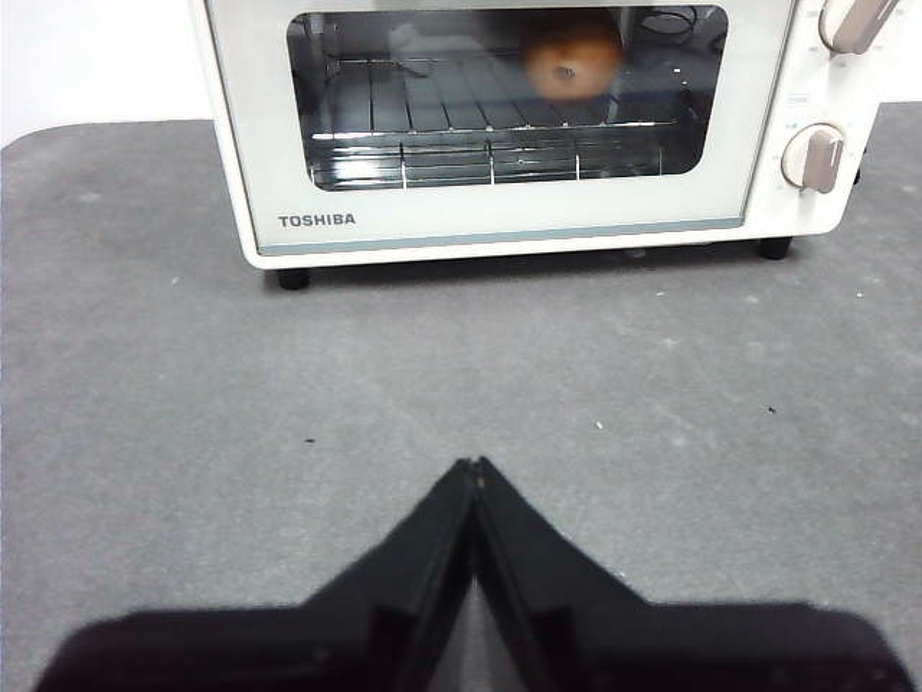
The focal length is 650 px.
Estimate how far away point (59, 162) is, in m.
0.602
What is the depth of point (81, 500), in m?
0.270
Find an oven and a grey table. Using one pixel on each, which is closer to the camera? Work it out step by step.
Oven: pixel (504, 229), depth ≈ 38.7 cm
Grey table: pixel (218, 402), depth ≈ 32.0 cm
Comparison: 32.0 < 38.7
Answer: grey table
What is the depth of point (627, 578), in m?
0.238
